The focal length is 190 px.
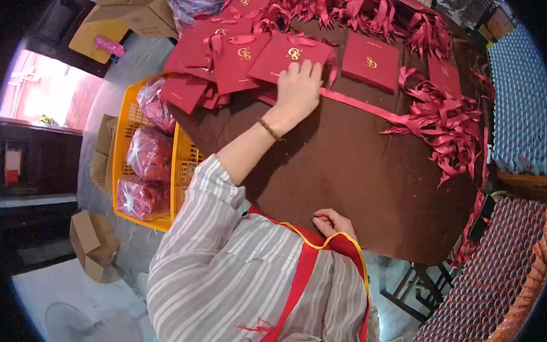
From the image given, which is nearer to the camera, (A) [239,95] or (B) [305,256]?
(B) [305,256]

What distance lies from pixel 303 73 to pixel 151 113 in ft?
1.96

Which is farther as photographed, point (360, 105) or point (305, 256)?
point (360, 105)

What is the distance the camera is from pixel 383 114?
376mm

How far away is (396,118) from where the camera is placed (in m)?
0.37

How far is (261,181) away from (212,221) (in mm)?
204

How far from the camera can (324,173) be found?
1.338ft

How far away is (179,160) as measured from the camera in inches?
25.28

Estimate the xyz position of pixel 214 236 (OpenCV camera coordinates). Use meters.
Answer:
(-0.082, 0.090, 0.239)

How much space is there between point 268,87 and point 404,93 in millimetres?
351

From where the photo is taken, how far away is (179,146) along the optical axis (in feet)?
2.10

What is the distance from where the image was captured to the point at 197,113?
17.51 inches

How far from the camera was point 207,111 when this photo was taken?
0.44 meters

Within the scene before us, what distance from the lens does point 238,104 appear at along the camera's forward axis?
428mm

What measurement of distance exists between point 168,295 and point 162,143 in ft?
2.27

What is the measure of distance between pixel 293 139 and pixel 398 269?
1.05 metres

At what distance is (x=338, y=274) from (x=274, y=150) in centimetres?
29.1

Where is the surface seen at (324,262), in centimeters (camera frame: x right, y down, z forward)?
(7.0, 12.6, 23.0)

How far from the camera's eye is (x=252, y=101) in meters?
0.43

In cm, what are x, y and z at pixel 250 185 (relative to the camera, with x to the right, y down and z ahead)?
(-5.6, 3.5, 44.4)
